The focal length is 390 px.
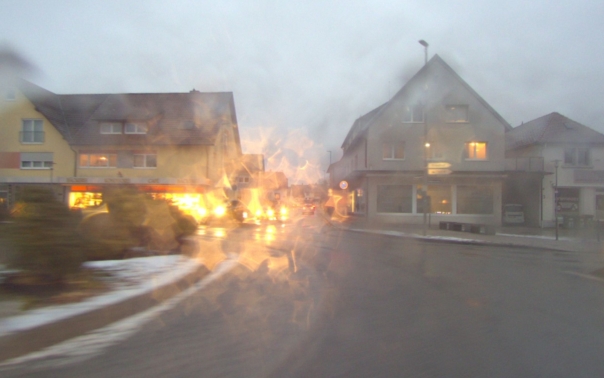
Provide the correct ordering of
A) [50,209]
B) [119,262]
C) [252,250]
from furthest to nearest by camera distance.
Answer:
[252,250], [119,262], [50,209]

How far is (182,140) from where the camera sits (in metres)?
31.6

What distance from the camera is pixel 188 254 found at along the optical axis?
7.84m

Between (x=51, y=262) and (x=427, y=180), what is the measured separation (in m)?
15.7

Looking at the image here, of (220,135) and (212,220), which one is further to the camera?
(220,135)

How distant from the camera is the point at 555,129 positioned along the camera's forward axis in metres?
31.6

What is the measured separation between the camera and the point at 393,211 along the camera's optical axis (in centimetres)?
3063

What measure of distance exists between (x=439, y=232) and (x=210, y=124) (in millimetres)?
22472

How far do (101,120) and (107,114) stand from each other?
801 millimetres

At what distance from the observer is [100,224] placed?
6.79 m

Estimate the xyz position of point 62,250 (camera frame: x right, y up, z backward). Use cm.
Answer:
(-289, -71, -447)

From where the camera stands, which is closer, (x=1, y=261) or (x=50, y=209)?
(x=1, y=261)

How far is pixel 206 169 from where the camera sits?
31.9m

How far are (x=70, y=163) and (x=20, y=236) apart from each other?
32.7 meters

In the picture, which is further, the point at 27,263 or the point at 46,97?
the point at 46,97

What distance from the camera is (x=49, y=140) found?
32.4m

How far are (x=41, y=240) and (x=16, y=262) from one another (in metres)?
0.32

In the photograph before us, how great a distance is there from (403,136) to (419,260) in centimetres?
2227

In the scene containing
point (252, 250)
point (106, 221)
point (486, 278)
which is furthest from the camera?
point (252, 250)

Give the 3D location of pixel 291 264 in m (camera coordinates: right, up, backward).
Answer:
(-0.23, -1.55, -8.20)

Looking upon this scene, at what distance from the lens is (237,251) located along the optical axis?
9.61 m

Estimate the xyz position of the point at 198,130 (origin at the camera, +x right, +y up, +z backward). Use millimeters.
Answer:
(-8894, 4825, -32648)

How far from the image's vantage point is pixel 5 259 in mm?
4082
